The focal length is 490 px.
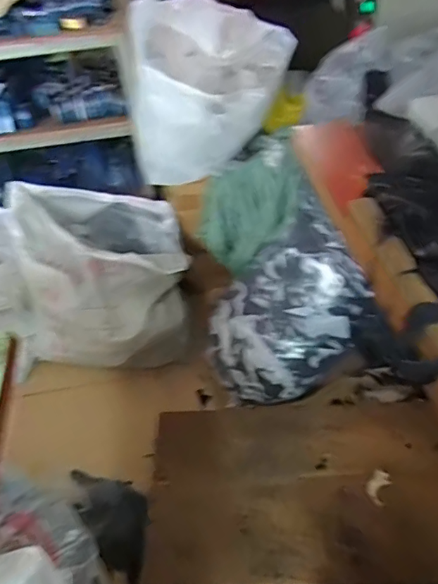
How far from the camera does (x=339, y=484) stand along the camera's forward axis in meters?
1.40

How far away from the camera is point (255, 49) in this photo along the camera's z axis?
142.4 cm

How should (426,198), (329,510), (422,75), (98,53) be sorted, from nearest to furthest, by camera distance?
(426,198)
(422,75)
(329,510)
(98,53)

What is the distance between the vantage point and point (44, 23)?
1424 millimetres

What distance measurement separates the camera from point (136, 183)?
185.6 cm

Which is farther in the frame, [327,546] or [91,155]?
[91,155]

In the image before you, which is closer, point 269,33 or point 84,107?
point 269,33

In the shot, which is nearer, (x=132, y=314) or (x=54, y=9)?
(x=54, y=9)

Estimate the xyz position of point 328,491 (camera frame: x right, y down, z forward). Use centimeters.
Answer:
(31.7, 57.9, 140.3)

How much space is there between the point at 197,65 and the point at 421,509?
53.65 inches

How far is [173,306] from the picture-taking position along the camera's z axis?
1.74m

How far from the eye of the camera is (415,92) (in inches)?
39.40

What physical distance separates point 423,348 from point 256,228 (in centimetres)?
115.7

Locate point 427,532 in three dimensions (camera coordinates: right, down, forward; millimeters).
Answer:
(540, 620, 1250)

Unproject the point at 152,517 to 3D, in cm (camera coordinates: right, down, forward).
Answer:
(-17.9, 60.6, 130.2)

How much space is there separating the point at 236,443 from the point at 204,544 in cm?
29.7

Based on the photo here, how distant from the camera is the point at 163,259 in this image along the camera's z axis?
1.68 meters

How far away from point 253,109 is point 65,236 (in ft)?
2.56

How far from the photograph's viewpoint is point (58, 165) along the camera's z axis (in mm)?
1882

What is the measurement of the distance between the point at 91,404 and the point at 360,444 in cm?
97.7

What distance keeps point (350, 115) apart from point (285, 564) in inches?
43.19

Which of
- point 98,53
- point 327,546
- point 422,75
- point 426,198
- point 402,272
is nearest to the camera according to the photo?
point 402,272

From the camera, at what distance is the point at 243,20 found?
1.37 meters
